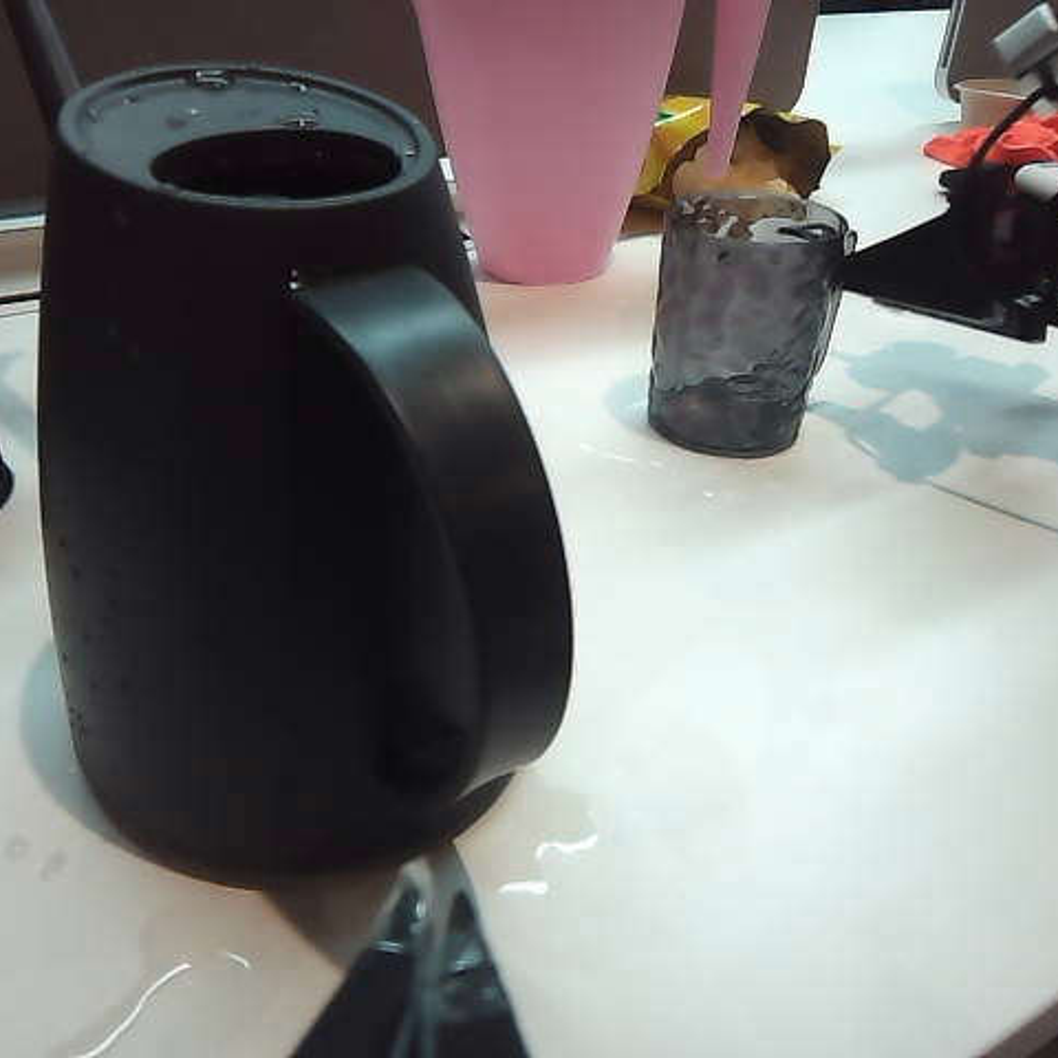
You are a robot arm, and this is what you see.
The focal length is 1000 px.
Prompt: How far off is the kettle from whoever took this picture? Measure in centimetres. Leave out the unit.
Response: 20.5

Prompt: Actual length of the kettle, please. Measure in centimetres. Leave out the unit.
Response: 20.3

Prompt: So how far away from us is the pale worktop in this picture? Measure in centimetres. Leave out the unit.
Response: 31.3

